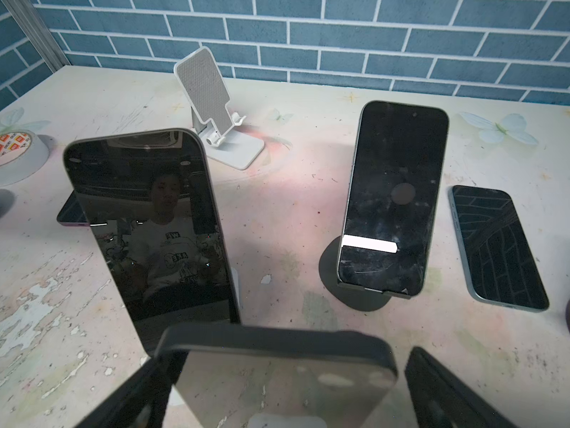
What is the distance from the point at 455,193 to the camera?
319mm

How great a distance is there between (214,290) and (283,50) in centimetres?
49.8

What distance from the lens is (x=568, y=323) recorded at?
0.753 ft

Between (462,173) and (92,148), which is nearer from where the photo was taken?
(92,148)

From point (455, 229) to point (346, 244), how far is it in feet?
0.604

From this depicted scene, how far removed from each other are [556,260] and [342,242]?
27.0 centimetres

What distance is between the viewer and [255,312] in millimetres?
242

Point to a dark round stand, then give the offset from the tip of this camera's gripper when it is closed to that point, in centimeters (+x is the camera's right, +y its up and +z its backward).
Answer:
(355,296), offset (7.5, -2.7, -15.7)

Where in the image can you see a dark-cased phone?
[271,356]

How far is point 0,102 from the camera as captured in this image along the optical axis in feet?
1.638

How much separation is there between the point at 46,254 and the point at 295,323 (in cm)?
30.5

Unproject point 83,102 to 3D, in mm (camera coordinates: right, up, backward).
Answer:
(-393, 203, -481)

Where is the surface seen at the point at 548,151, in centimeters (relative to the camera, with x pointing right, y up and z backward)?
(41.5, 9.3, -38.2)

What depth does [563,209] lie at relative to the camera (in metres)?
0.314

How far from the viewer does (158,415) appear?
0.086 metres

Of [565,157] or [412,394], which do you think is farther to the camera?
[565,157]

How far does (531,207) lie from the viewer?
31.6cm

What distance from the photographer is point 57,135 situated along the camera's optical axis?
1.382 feet

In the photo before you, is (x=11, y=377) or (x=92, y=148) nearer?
(x=92, y=148)
